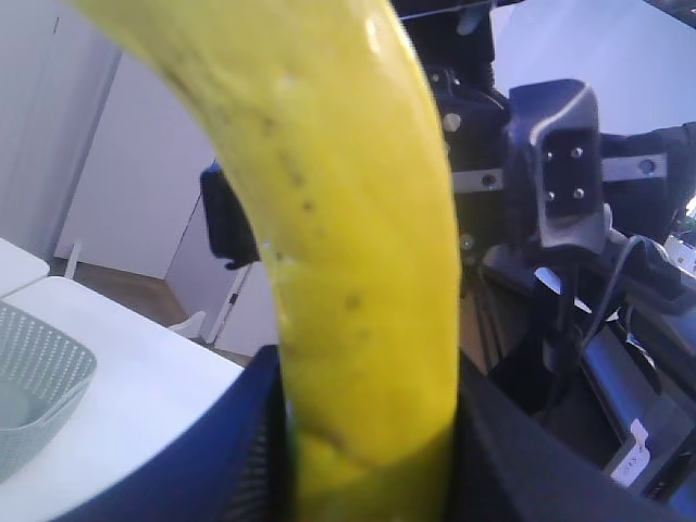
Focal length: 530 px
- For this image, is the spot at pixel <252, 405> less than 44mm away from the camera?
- No.
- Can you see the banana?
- Yes.
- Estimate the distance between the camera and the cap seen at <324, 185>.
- The camera can't see the cap from here.
